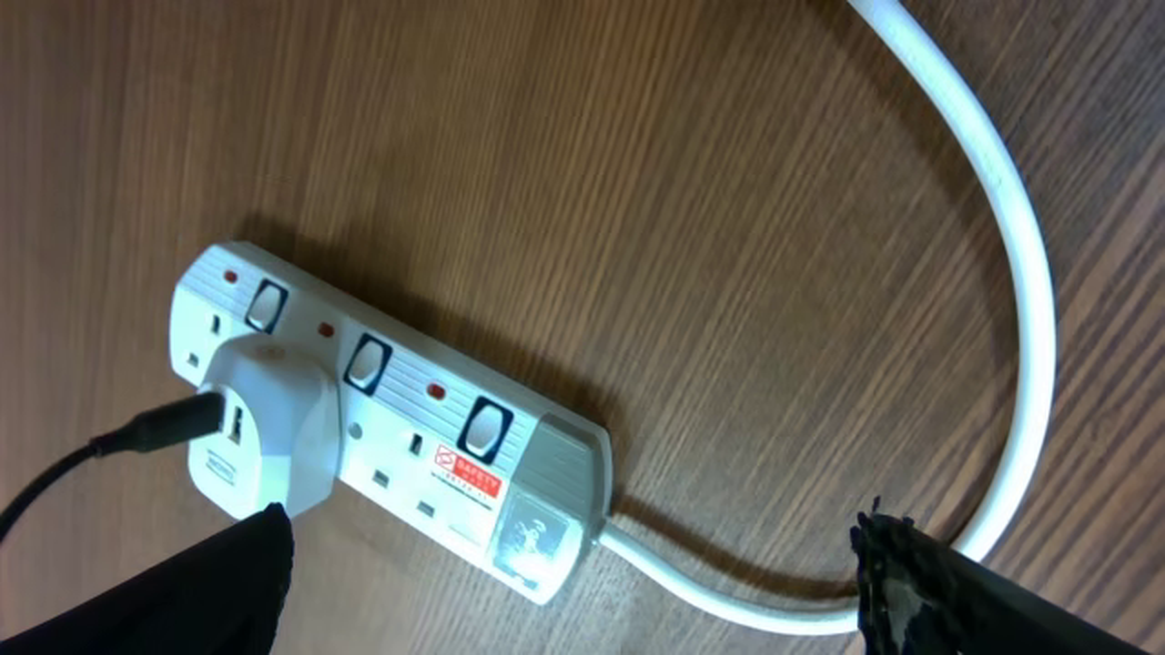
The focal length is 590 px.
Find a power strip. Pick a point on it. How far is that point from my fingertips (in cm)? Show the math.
Where the fingertips would meet: at (575, 542), depth ≈ 9.5 cm
Power strip: at (470, 455), depth ≈ 21.0 cm
Forward = object depth - fingertip depth = 21.0 - 9.5 = 11.5 cm
Right of the fingertips ≈ -3.7 cm
Down from the fingertips ≈ 1.1 cm
Distance = √(forward² + right² + down²) = √(11.5² + (-3.7)² + 1.1²) = 12.1 cm
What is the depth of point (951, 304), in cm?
16.4
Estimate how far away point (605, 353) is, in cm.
20.9
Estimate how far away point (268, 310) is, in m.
0.239
